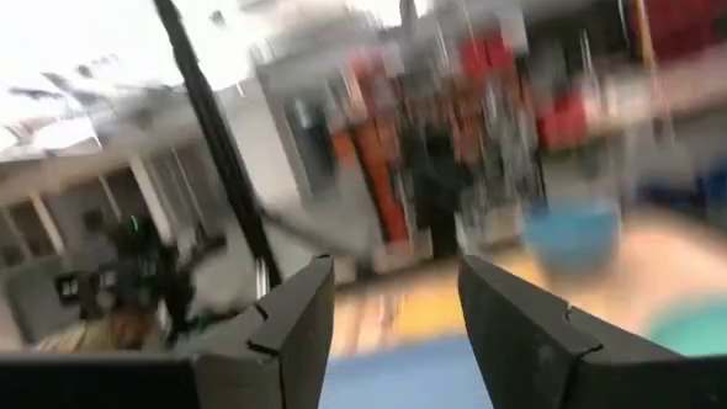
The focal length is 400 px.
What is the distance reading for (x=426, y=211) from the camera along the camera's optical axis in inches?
29.23

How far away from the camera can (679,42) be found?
316.5 centimetres

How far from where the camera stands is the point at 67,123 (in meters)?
3.77

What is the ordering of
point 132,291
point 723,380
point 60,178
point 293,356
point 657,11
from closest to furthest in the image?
1. point 723,380
2. point 293,356
3. point 132,291
4. point 657,11
5. point 60,178

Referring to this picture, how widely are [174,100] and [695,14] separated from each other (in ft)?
15.07

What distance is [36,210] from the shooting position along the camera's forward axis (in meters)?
3.87

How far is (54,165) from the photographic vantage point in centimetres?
385.5

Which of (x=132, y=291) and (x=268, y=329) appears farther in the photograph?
(x=132, y=291)

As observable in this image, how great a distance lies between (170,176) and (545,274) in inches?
165.19

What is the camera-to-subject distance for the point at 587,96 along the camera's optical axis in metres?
2.20

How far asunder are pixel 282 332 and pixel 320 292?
1.9 centimetres

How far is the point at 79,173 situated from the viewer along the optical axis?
3.92 m

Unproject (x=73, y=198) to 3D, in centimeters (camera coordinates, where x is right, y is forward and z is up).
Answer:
(-293.1, 393.1, 5.6)

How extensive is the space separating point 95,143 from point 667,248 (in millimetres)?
4627

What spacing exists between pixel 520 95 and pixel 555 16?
6.338 feet

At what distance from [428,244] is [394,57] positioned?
3.43 meters

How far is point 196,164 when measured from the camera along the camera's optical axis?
4.13 meters

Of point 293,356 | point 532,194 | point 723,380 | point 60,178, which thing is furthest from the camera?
point 60,178

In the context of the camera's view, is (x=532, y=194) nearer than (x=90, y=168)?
Yes

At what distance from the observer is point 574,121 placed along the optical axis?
2192 mm

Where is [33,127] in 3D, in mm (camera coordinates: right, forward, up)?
(-3143, 3695, 734)

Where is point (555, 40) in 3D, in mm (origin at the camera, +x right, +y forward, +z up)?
(1731, 3592, 1487)

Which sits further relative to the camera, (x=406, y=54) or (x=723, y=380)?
(x=406, y=54)
